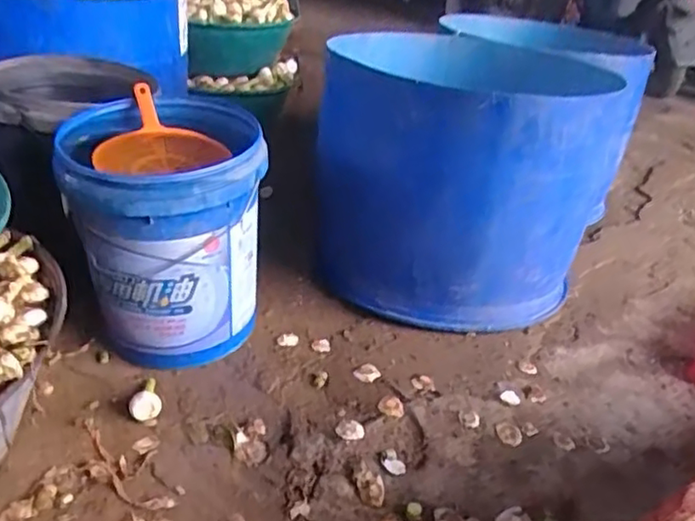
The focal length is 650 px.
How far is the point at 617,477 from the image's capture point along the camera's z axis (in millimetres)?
1007

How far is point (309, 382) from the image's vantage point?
3.648ft

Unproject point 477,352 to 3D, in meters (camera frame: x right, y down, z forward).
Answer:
(0.247, 0.175, 1.231)

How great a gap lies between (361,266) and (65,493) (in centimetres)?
69.1

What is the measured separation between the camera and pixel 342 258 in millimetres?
1356

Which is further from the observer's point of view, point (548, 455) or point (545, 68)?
point (545, 68)

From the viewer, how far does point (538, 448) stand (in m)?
1.039

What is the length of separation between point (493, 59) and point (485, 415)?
2.945 feet

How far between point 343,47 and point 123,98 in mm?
514

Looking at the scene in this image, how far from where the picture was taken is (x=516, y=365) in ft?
4.004

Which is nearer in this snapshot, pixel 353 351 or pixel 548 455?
pixel 548 455

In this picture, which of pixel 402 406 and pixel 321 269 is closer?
pixel 402 406

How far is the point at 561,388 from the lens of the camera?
1.190 m

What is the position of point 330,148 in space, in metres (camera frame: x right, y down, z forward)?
(-0.034, -0.223, 1.283)

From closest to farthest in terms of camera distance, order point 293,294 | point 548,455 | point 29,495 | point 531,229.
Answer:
1. point 29,495
2. point 548,455
3. point 531,229
4. point 293,294

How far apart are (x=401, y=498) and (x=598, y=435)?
1.286 ft

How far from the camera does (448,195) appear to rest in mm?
1184

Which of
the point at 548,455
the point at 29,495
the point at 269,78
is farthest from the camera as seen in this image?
the point at 269,78

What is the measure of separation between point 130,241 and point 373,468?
49.6 cm

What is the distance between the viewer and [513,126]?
3.472ft

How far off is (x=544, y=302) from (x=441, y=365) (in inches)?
11.76

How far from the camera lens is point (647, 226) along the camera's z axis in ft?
6.544

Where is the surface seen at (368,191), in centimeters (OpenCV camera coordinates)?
(4.2, -13.8, 129.0)
